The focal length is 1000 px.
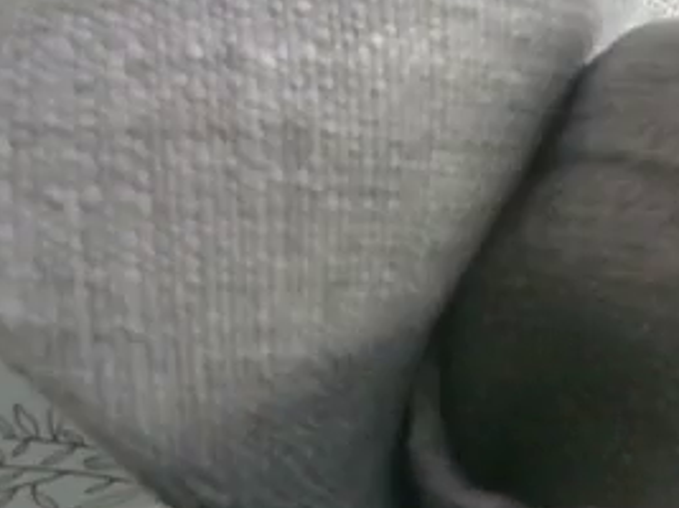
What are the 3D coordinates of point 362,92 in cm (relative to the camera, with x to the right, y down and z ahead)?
(0.2, -1.2, 7.5)

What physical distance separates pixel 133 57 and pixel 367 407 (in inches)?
1.27

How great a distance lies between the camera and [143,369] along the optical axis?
7.2 cm

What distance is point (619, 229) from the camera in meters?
0.083

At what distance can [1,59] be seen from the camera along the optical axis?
0.072 metres

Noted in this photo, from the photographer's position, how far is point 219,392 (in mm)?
74

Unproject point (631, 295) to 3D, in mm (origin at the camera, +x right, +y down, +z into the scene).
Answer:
(25, 4, 82)

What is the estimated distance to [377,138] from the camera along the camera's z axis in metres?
0.076

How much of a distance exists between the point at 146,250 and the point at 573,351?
0.124 feet

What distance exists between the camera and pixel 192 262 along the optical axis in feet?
0.238

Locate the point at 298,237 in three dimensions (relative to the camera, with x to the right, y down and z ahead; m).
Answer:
(-0.003, -0.001, 0.075)

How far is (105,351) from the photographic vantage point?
7.1 centimetres

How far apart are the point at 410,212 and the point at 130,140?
22 mm

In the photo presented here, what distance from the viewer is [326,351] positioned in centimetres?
7.7

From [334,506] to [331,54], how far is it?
36mm

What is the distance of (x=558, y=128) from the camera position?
86 millimetres

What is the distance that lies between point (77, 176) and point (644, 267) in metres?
0.045

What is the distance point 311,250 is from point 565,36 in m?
0.029
